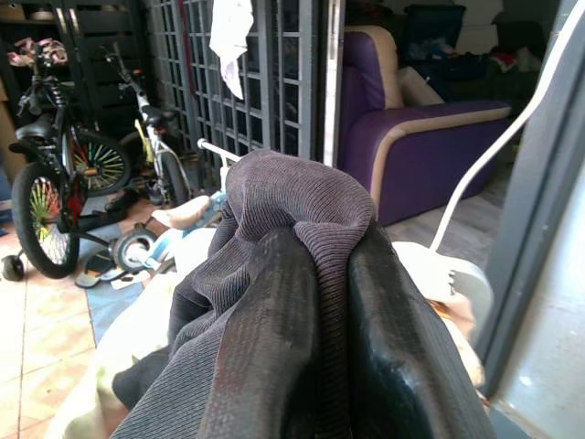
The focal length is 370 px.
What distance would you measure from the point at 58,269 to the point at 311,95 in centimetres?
109.0

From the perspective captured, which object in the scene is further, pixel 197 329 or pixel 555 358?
pixel 555 358

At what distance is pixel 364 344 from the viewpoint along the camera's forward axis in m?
0.06

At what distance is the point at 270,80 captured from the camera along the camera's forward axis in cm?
127.3

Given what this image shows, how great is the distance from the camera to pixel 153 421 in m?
0.09

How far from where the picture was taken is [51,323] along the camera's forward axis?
4.053ft

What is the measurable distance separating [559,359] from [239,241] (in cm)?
88.5

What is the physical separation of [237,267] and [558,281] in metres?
0.81

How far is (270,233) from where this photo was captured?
0.09 m

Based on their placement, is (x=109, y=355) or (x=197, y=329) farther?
(x=109, y=355)

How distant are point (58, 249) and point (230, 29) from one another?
103.1cm

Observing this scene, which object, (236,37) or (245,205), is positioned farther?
(236,37)

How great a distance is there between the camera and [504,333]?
780 millimetres

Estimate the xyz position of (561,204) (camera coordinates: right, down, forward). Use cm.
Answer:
(46.4, -1.8, 64.7)

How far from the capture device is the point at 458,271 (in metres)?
0.38

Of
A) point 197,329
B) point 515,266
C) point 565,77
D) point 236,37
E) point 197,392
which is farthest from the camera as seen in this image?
point 236,37

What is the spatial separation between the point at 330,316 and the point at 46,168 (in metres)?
1.65

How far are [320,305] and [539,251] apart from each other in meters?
0.77

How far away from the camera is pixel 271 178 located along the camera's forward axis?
3.88 inches

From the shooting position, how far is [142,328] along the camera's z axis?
0.35m

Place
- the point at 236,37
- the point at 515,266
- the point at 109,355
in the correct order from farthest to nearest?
the point at 236,37 > the point at 515,266 > the point at 109,355

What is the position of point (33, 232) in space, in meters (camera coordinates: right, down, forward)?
(-0.850, 0.059, 1.231)

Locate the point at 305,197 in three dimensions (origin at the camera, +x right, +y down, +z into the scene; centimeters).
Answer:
(0.3, -0.4, 8.9)
